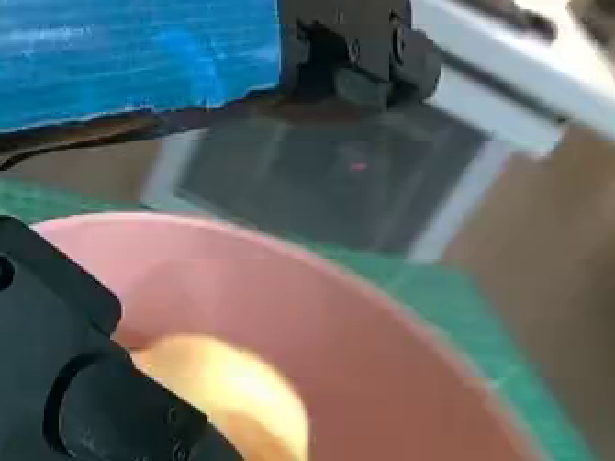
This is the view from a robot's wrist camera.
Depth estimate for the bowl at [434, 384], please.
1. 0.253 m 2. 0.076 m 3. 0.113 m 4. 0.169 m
1.
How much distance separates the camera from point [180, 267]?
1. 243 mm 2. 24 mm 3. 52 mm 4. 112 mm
1.
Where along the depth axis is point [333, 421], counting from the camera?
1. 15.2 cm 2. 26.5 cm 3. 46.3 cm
2.
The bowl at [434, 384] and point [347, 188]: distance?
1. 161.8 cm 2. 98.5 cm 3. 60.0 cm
2.
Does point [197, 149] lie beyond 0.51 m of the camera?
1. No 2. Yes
2.
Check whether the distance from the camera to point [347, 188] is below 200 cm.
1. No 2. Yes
2.
